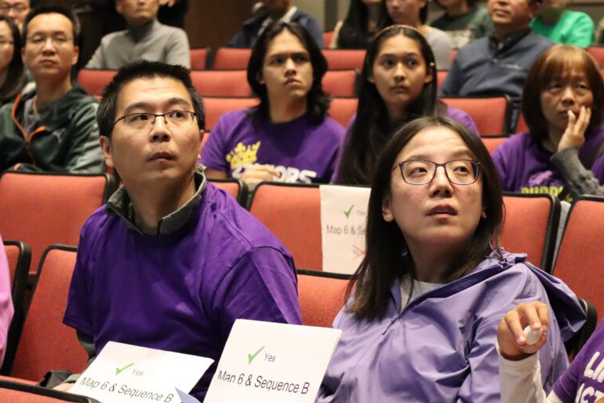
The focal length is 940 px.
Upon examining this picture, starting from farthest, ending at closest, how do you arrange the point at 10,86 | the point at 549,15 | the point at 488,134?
1. the point at 549,15
2. the point at 10,86
3. the point at 488,134

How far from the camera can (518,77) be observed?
13.8 feet

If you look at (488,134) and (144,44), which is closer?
(488,134)

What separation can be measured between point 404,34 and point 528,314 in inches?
78.1

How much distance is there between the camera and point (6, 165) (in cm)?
361

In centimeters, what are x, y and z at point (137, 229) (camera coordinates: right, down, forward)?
(-34, 6, 196)

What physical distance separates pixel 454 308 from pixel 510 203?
917mm

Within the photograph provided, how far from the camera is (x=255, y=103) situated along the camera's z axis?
13.3ft

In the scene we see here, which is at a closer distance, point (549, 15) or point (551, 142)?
point (551, 142)

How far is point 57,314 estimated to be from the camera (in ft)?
7.62

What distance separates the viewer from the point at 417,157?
1.74m

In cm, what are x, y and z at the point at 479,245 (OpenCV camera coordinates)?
(32, 8, 170)

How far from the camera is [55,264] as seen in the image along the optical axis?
2368mm

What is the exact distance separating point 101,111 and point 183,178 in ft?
0.91

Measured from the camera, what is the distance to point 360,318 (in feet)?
5.72

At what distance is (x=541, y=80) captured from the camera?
2864 millimetres

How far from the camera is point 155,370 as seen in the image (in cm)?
172

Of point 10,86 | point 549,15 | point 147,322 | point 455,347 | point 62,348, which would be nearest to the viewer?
point 455,347

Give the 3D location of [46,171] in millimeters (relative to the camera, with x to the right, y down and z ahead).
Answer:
(-845, -98, 3112)

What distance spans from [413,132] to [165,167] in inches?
20.4

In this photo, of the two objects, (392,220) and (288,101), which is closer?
(392,220)

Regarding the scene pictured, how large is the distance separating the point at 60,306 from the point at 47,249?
178 millimetres

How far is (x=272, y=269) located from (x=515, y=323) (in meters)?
0.60
